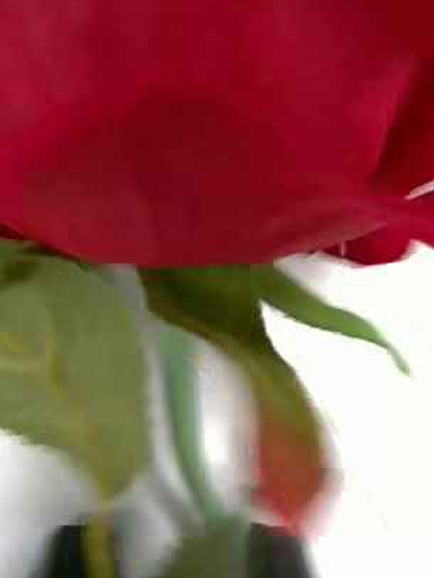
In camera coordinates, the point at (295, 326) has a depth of 0.093 metres.
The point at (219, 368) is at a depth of 0.092 metres.
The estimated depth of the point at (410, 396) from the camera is 0.112 metres.
